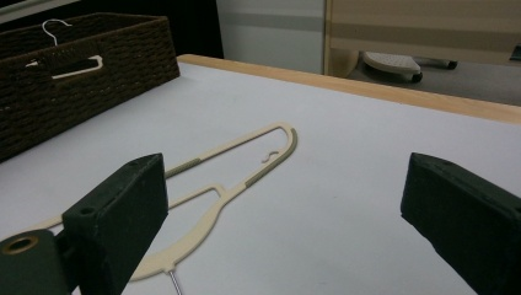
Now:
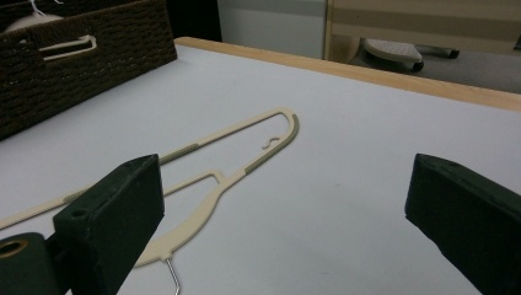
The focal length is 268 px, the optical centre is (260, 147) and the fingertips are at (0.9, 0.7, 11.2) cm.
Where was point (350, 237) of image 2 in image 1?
[349, 246]
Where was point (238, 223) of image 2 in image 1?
[239, 234]
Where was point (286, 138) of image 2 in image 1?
[285, 151]
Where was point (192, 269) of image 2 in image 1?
[194, 281]
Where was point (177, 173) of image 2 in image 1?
[180, 188]
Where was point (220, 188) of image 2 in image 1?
[221, 201]
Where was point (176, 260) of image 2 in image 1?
[179, 272]
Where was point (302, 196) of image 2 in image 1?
[301, 207]
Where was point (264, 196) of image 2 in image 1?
[264, 208]
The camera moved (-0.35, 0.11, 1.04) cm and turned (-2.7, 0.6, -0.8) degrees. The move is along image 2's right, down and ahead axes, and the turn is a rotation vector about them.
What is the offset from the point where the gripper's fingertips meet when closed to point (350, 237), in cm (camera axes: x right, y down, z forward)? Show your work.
Match in image 1: (349, 246)
Lens distortion: small
Corrected for the turn = (349, 246) rotated by (2.7, -0.6, 0.8) degrees = (343, 233)
Disparity in x = 343 - 350 = -7 px, too small to triangulate
Estimated depth: about 21.7 cm
Right of the camera: about 7.4 cm
Down from the camera: about 7.4 cm
From the fingertips = (right, down, depth) - fingertips = (7.4, 7.4, 21.7) - (0.9, 0.7, 11.2) = (6.5, 6.7, 10.5) cm
Would closing now pinch that exact spot? no
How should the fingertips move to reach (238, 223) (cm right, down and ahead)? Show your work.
Match in image 1: (239, 234)
Lens distortion: small
Corrected for the turn = (239, 234) rotated by (2.7, -0.6, 0.8) degrees = (235, 220)
Disparity in x = 235 - 238 = -3 px, too small to triangulate
Estimated depth: about 23.7 cm
Right of the camera = (x - centre x) * depth / focal length = (238 - 260) * 23.7 / 268 = -1.9 cm
Down from the camera = (y - centre y) * depth / focal length = (223 - 147) * 23.7 / 268 = 6.7 cm
From the fingertips = (right, down, depth) - fingertips = (-1.9, 6.7, 23.7) - (0.9, 0.7, 11.2) = (-2.8, 6.0, 12.5) cm
Would closing now pinch that exact spot? no
